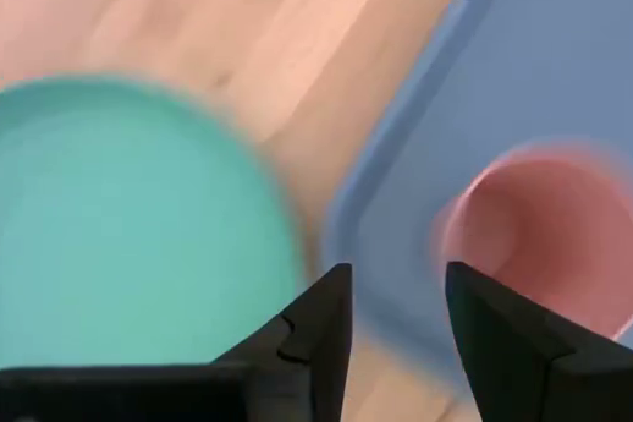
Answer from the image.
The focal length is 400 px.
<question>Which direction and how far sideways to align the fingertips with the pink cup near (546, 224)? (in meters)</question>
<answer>0.093 m to the right.</answer>
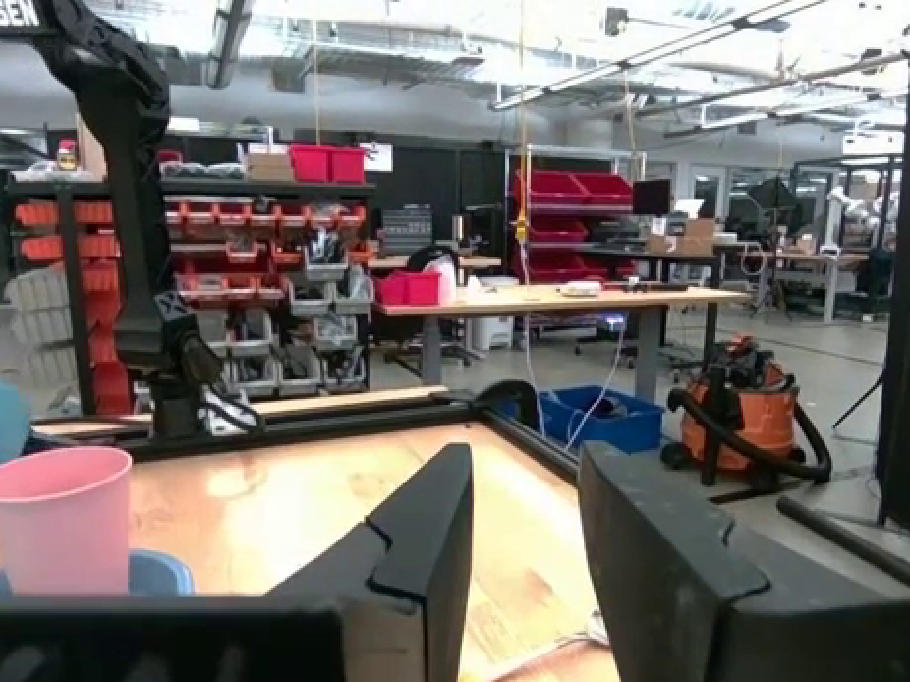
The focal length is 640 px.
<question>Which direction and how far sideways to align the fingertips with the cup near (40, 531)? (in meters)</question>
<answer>0.244 m to the left.</answer>
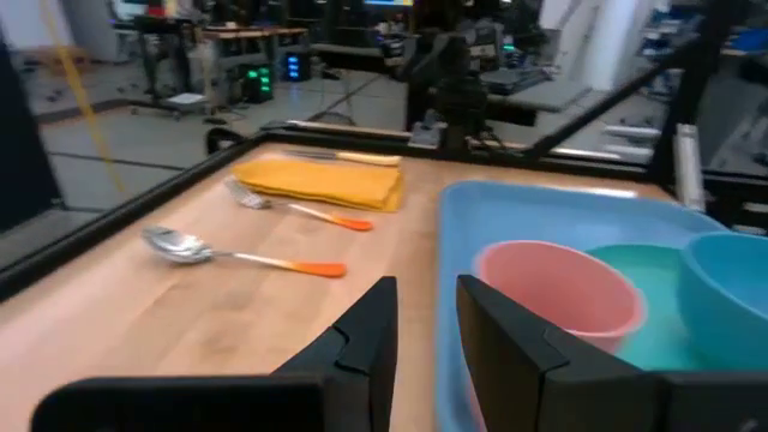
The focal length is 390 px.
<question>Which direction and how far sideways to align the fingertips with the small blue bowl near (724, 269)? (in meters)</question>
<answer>0.274 m to the right.</answer>
